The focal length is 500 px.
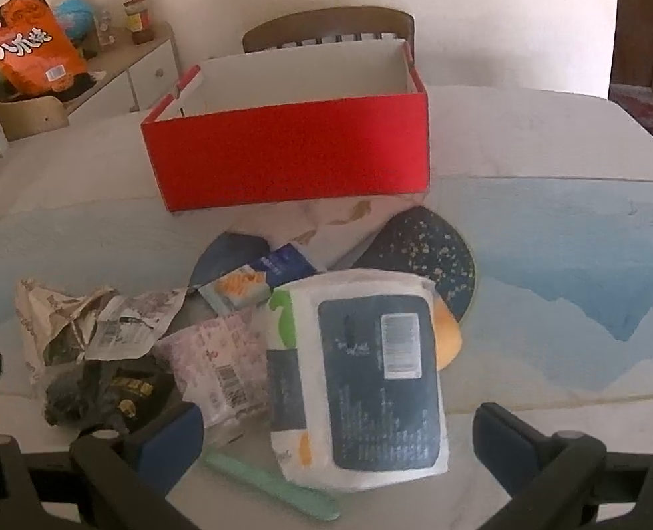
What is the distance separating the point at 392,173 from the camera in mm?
475

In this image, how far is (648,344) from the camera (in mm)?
304

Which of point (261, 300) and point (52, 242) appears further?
point (52, 242)

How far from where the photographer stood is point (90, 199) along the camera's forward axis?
57.7cm

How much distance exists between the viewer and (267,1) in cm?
122.7

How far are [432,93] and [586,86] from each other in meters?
0.885

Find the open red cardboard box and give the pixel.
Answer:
(291,158)

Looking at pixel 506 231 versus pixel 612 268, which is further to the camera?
pixel 506 231

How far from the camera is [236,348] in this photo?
0.304m

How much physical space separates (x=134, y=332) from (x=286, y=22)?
1089mm

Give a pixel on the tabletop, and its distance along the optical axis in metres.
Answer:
(585, 270), 0.375 metres

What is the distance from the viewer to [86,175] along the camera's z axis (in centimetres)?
63.6

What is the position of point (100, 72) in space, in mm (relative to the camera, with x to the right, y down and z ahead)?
(-500, -430, 957)

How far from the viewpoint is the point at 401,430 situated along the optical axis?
9.24 inches

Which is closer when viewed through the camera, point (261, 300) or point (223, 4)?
point (261, 300)

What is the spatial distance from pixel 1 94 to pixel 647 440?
1.186 m

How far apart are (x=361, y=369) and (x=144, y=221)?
1.174 ft

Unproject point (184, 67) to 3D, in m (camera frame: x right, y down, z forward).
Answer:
(-0.431, -0.600, 1.370)

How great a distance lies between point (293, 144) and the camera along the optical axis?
0.459m
